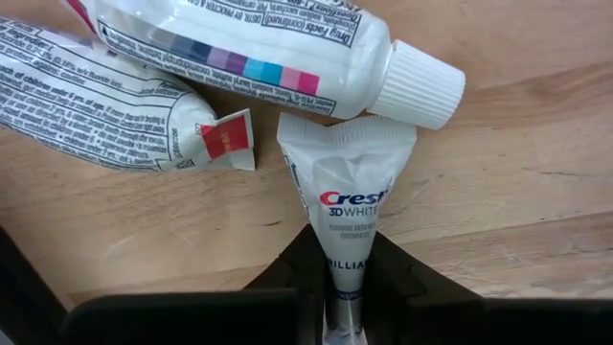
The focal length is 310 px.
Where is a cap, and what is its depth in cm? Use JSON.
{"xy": [420, 96], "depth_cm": 7.0}
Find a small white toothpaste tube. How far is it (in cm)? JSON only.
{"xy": [101, 106], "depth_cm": 7.3}
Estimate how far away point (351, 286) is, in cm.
8.1
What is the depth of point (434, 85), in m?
0.069
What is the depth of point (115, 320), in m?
0.036
